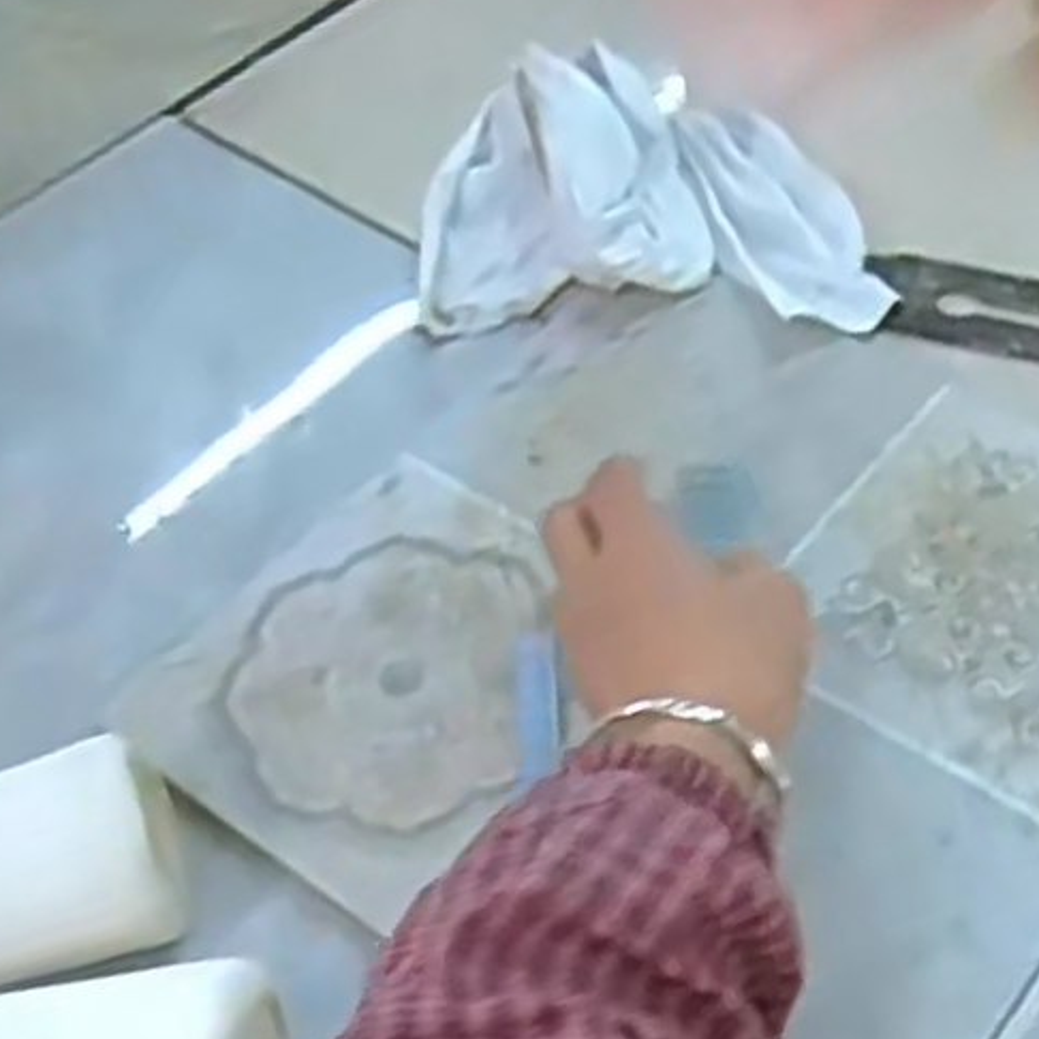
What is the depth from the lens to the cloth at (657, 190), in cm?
60.1
